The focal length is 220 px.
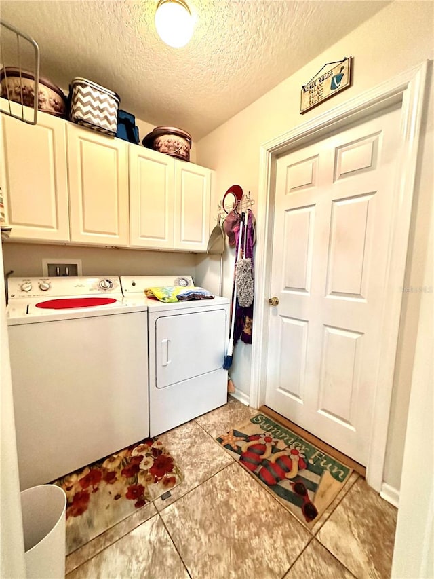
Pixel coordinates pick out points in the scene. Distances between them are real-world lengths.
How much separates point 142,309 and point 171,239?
752 millimetres

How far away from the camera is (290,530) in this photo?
1.03 m

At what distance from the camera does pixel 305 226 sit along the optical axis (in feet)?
5.18

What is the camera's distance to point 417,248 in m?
1.05

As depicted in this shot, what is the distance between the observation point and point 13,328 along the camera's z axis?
3.55 feet

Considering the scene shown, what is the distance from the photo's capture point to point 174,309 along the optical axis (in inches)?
61.9

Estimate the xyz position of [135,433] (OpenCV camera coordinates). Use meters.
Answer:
(-0.54, 0.96, 1.49)

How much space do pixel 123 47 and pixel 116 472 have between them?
2519 millimetres

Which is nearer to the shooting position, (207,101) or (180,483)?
(180,483)

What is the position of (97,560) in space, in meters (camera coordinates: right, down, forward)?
(-0.49, 1.11, 0.91)

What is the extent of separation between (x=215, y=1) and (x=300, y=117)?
28.9 inches

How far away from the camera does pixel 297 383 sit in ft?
5.54

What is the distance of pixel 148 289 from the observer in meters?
1.91

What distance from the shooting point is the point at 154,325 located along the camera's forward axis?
149 centimetres

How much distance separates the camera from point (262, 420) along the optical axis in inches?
70.0

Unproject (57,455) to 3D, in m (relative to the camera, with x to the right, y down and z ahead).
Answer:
(-0.89, 0.92, 1.24)

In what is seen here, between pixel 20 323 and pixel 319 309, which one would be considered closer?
pixel 20 323

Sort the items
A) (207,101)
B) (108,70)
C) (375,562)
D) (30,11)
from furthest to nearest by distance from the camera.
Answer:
(207,101) > (108,70) > (30,11) > (375,562)

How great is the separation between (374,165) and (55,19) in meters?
1.88

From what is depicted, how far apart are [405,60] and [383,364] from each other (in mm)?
1473

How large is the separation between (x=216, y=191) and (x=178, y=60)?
3.06 feet

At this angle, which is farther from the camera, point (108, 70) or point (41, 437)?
point (108, 70)

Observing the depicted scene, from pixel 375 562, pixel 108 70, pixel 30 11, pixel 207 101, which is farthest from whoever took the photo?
pixel 207 101
